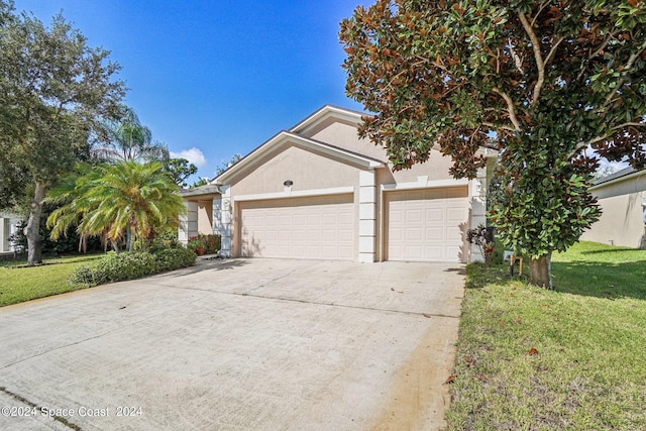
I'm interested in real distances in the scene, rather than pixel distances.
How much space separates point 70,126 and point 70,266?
20.8ft

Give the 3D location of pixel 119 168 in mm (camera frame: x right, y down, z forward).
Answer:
(-6100, -1423, 9008)

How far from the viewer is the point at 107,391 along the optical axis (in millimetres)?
2967

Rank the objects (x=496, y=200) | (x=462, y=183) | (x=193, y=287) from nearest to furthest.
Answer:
(x=496, y=200) → (x=193, y=287) → (x=462, y=183)

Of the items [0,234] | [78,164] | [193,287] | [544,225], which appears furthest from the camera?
[0,234]

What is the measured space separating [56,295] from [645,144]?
13.5 m

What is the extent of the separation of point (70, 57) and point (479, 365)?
1681cm

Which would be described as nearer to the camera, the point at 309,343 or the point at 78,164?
the point at 309,343

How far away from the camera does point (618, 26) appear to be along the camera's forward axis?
386 centimetres

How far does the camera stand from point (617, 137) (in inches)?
245

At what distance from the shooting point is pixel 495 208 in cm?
561

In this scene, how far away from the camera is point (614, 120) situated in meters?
4.75

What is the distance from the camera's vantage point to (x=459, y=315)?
181 inches

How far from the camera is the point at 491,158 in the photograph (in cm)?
863

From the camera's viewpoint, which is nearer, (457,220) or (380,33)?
(380,33)

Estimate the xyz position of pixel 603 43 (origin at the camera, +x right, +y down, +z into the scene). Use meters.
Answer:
(4.38, -2.68, 4.70)

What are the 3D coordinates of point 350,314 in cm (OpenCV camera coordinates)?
(45, 162, 492)

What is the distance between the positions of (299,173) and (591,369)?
944 centimetres

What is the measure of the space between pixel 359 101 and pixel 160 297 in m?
6.07

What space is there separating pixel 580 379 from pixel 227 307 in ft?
16.5

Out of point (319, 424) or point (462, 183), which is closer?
point (319, 424)

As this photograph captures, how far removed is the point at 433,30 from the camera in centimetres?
479

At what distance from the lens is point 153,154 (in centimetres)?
2406
